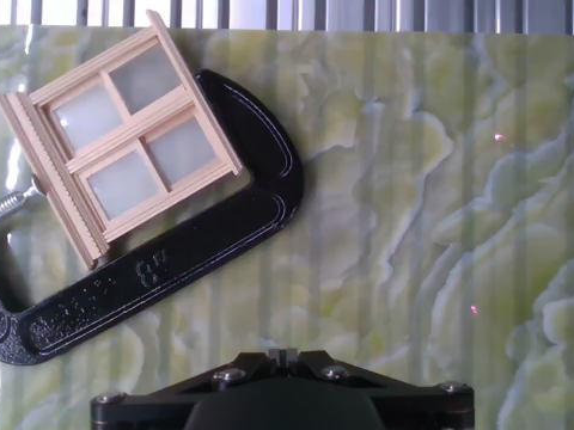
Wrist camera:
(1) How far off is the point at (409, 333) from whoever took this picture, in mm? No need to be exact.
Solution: The distance from the camera to the point at (409, 333) comes out to 424 mm.
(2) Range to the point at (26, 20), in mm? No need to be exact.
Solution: In camera coordinates, the point at (26, 20) has a depth of 457 mm.
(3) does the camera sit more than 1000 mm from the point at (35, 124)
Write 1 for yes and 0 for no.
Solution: 0
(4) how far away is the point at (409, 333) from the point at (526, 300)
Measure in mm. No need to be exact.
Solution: The vector from the point at (526, 300) to the point at (409, 333) has a length of 94 mm.
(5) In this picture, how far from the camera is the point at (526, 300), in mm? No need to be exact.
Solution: Relative to the camera, the point at (526, 300) sits at a depth of 419 mm.
